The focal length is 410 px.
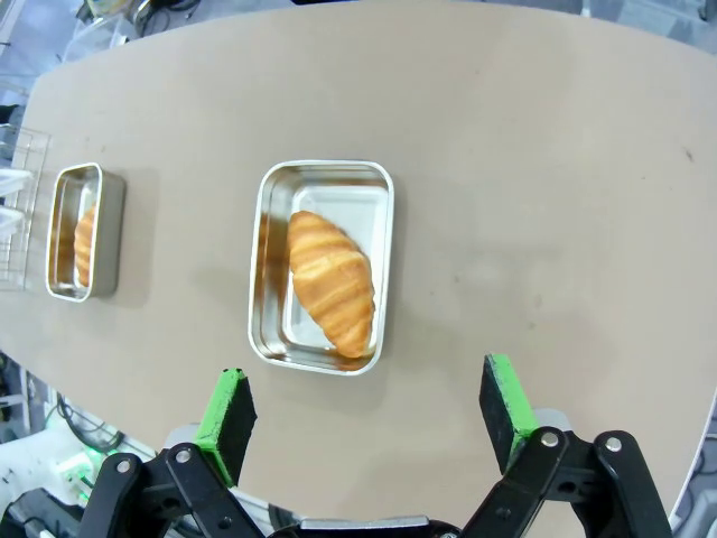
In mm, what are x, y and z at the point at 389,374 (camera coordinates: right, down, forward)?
(29, 93, 381)

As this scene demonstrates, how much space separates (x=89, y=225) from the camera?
1.478 feet

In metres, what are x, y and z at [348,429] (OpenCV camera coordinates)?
(-0.010, 0.154, 0.392)

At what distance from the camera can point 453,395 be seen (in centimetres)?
36.4

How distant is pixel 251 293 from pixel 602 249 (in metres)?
0.324

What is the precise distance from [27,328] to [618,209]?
910mm

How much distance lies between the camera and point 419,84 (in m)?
0.373

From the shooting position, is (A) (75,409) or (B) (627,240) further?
(A) (75,409)

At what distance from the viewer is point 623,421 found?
12.40 inches

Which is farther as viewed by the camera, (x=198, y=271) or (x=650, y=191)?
(x=198, y=271)

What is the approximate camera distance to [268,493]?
420mm

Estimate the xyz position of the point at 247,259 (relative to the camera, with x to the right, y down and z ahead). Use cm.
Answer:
(-12.1, -2.0, 42.5)

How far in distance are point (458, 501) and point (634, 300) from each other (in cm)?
26.0

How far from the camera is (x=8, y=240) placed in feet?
1.953

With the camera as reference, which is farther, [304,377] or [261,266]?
[304,377]

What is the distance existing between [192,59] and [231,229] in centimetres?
25.4

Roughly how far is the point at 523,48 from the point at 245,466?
0.550 metres

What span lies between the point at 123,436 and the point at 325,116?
27.58 inches

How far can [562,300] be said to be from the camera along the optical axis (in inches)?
13.24

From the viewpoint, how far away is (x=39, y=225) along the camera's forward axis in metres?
0.558

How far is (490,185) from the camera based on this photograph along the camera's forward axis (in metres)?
0.355
